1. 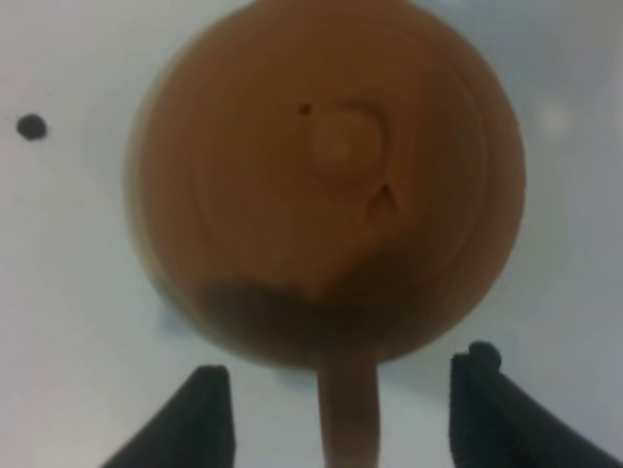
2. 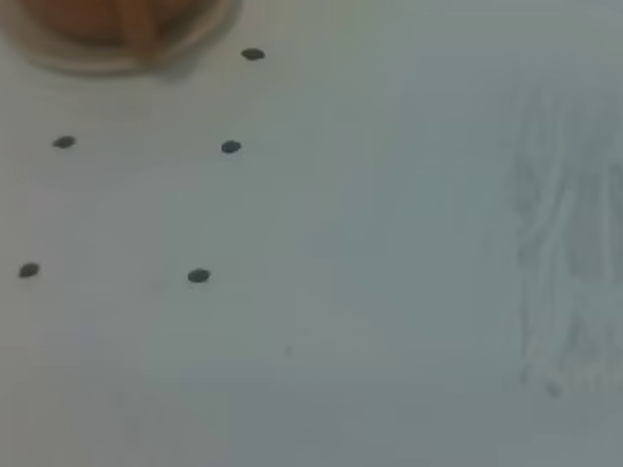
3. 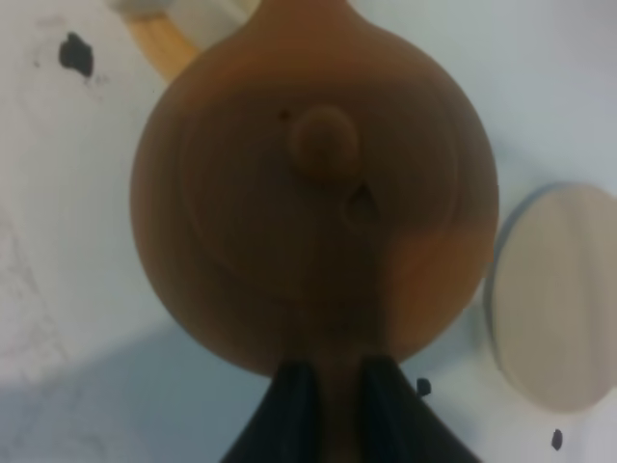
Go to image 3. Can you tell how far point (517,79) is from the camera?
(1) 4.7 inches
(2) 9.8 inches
2

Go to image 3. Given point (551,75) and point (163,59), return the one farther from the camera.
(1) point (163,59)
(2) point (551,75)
2

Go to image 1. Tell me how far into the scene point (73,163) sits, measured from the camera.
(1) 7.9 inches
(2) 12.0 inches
1

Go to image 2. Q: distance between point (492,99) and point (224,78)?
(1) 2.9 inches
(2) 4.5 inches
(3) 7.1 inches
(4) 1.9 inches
2

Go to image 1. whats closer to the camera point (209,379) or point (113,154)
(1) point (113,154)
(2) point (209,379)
2

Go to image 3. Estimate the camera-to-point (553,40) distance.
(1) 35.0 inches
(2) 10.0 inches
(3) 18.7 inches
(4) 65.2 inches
2

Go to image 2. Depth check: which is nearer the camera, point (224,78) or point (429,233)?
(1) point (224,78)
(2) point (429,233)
2

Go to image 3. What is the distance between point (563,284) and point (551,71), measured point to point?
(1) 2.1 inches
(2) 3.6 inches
2

